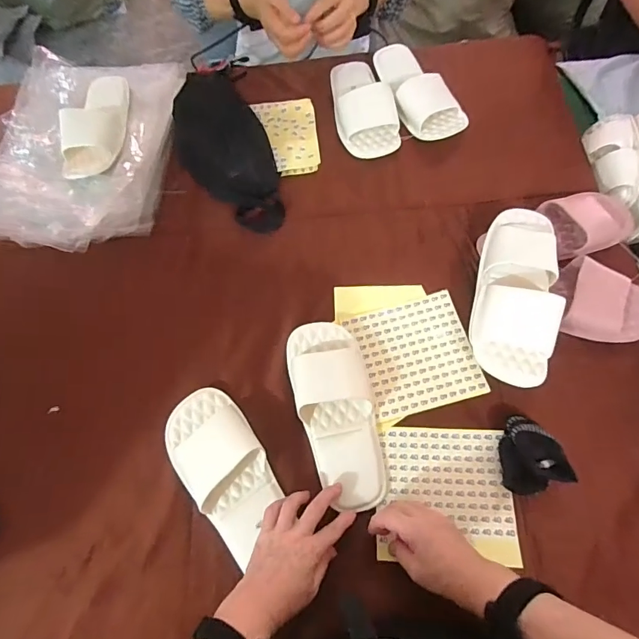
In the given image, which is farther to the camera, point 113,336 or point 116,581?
point 113,336

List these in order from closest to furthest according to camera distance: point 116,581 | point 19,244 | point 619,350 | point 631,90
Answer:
point 116,581 → point 619,350 → point 19,244 → point 631,90

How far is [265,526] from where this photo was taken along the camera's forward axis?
1.588 feet

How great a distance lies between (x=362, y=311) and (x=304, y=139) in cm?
34.6

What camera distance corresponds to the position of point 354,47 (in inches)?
39.49

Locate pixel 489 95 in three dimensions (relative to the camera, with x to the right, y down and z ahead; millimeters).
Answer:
(300, -395, 732)

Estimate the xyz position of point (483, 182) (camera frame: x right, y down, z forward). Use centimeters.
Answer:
(27.3, -22.7, 68.9)

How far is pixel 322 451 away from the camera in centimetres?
54.4

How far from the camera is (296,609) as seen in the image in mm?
425

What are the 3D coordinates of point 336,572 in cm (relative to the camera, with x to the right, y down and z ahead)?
(2.0, 30.0, 49.1)

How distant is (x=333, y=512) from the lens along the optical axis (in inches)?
20.24

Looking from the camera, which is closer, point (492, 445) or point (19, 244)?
point (492, 445)

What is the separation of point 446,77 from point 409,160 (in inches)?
7.42

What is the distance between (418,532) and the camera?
0.441 metres

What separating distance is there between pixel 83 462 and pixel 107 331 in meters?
0.182

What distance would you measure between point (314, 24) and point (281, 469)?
689 mm

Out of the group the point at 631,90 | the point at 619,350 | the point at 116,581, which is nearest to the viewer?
the point at 116,581

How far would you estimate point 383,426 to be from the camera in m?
0.558

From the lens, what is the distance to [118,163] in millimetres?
681

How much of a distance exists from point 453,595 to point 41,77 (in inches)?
39.78

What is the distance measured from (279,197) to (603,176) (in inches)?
22.52

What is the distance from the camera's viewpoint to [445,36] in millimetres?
1601

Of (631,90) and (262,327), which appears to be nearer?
(262,327)
